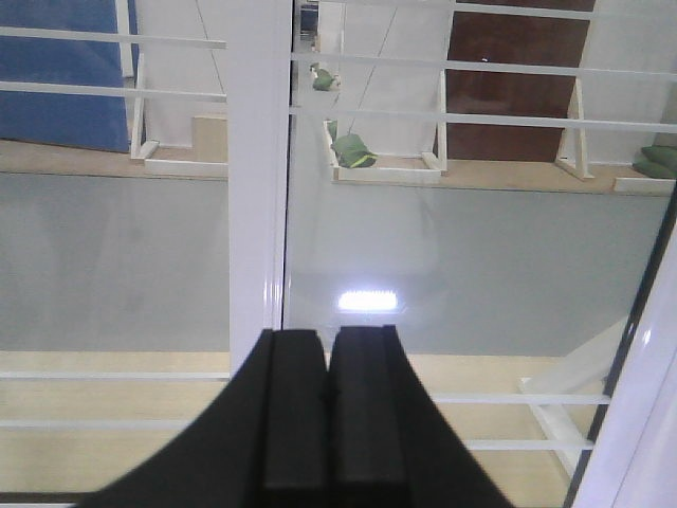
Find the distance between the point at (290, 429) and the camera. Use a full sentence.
The range from the camera to the point at (290, 429) is 8.2 cm.

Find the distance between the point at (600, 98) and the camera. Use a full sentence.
The range from the camera to the point at (600, 98) is 58.4 cm.

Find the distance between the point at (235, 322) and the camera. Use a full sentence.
The range from the camera to the point at (235, 322) is 64.3 cm.

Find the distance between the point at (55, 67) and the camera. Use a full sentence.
The range from the camera to the point at (55, 67) is 54.9 cm.

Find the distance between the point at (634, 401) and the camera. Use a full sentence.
The range from the camera to the point at (634, 401) is 77.4 cm.

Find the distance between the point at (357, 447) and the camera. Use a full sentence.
The range from the camera to the point at (357, 447) is 7.7 cm.

